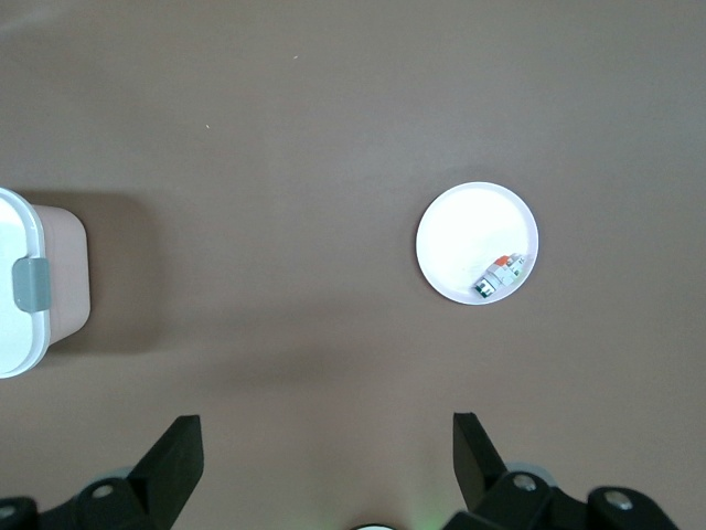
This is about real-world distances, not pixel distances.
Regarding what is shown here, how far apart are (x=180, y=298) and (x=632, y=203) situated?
0.719 metres

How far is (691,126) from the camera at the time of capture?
640 millimetres

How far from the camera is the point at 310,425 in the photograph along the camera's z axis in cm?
69.2

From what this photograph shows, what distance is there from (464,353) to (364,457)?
0.237 metres

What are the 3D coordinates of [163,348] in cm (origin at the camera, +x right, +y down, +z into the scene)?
(-30.6, 13.0, 67.9)

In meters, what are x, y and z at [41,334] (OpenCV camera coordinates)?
(-0.386, 0.083, 0.520)

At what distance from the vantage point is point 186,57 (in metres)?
0.630

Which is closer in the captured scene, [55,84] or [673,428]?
[55,84]

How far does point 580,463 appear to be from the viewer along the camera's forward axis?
0.699 meters

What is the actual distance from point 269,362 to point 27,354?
0.315 metres

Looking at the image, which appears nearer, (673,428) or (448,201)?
(448,201)

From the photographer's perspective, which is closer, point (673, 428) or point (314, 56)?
point (314, 56)

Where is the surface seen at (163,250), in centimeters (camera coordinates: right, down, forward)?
(-29.8, -2.6, 66.2)

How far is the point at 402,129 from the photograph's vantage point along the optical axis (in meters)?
0.642

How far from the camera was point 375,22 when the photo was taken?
62.5 centimetres

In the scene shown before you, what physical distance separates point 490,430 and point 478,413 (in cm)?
3.5

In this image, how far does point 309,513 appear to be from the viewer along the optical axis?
2.327 feet

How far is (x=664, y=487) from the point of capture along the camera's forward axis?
703 mm

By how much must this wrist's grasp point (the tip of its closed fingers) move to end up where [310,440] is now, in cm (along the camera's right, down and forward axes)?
(-6.2, 22.3, 53.1)

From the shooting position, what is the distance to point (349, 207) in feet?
2.146

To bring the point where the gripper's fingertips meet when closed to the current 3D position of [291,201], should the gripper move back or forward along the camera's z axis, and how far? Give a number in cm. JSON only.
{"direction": "forward", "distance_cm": 49.0}

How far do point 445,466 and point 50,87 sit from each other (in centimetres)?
85.4

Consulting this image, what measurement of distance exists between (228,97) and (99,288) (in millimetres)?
359

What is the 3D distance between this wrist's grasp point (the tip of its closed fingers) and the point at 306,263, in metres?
0.508

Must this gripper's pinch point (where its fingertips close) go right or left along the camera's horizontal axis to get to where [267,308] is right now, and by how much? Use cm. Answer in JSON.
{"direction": "left", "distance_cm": 12.7}
